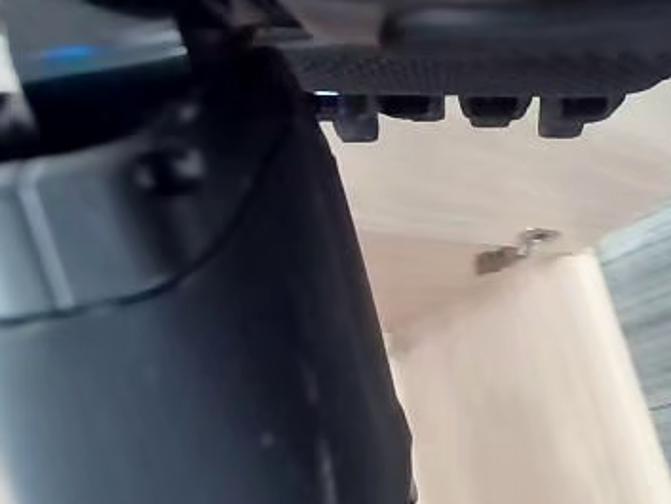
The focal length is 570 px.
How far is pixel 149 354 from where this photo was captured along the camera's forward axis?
0.060 meters

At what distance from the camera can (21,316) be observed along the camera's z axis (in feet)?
0.194

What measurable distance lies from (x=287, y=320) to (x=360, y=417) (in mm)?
17

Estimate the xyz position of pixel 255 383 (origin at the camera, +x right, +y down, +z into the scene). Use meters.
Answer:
(-0.008, 0.014, 0.064)

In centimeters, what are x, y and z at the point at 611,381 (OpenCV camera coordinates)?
(29.1, 13.8, 57.5)

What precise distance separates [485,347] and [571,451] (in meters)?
0.155

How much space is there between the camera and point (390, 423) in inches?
3.23

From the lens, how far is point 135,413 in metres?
0.062

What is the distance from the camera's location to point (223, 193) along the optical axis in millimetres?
58

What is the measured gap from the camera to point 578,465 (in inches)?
23.41

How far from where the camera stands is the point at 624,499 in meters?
0.554

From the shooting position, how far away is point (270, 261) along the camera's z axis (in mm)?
64

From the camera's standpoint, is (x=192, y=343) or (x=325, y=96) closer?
(x=192, y=343)

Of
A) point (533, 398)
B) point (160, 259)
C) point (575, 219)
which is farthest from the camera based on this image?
point (533, 398)

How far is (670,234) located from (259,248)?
644mm

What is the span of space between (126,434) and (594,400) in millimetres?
619

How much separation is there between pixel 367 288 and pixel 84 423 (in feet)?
0.125

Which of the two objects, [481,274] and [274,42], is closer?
[274,42]

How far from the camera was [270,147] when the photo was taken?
0.061 meters

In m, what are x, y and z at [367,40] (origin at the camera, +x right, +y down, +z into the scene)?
(0.004, -0.023, 0.062)

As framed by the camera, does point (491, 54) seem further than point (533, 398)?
No

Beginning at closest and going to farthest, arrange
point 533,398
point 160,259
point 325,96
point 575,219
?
point 160,259
point 325,96
point 575,219
point 533,398

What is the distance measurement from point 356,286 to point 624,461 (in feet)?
1.966
